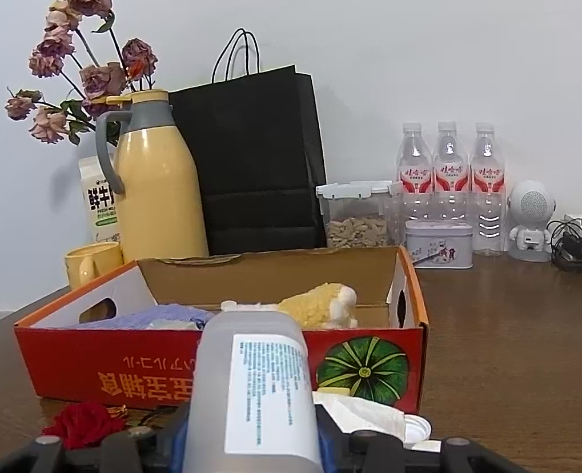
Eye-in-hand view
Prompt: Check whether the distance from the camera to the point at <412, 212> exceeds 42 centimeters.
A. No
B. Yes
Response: B

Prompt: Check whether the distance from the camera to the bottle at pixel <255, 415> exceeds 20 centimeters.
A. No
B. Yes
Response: A

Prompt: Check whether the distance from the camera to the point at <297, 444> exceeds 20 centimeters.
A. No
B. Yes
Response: A

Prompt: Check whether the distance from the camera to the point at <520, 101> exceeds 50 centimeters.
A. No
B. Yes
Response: B

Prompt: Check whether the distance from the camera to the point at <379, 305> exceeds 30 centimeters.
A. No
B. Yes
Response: B

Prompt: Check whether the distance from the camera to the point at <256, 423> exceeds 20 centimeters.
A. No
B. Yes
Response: A

